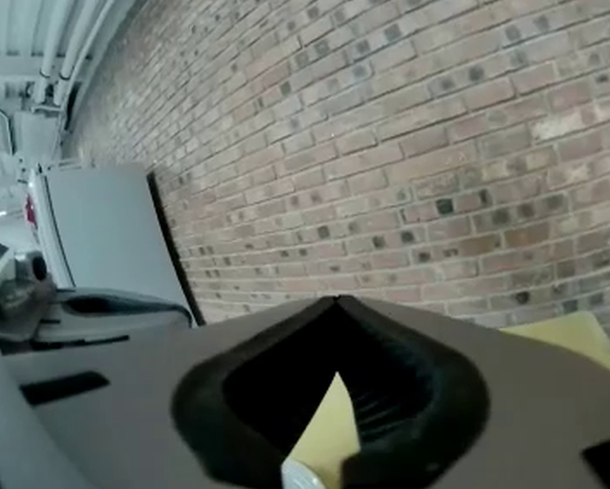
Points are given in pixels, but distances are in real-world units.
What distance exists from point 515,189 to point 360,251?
0.465m

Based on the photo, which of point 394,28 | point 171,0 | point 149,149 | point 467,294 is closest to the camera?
point 394,28

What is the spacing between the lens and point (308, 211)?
844mm

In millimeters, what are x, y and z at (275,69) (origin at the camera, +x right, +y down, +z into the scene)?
(-109, -547, 706)

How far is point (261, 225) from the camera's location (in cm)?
98.6

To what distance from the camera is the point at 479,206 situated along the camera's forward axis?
557mm

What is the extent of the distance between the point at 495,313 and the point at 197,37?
1.474 meters

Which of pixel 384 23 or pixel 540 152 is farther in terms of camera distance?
pixel 384 23

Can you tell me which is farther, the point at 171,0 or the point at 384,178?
the point at 171,0

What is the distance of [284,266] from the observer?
100.1 cm

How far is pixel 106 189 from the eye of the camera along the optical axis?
43.65 inches

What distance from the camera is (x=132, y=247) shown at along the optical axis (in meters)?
1.210

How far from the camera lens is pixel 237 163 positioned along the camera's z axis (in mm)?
943

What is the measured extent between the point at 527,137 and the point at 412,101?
296 millimetres

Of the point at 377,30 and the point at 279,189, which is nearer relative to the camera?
the point at 377,30

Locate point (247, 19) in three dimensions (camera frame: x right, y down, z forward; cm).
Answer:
(-22.8, -76.1, 68.3)

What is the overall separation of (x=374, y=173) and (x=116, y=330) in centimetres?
65.2

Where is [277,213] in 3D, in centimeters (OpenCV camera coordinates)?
(-9.8, -10.7, 92.1)

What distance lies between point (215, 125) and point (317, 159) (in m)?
0.492

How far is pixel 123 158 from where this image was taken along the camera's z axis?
60.91 inches

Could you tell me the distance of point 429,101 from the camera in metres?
0.515

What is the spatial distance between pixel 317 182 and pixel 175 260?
110.7 cm

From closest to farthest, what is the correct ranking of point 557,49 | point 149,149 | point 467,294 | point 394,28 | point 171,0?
1. point 557,49
2. point 394,28
3. point 467,294
4. point 171,0
5. point 149,149
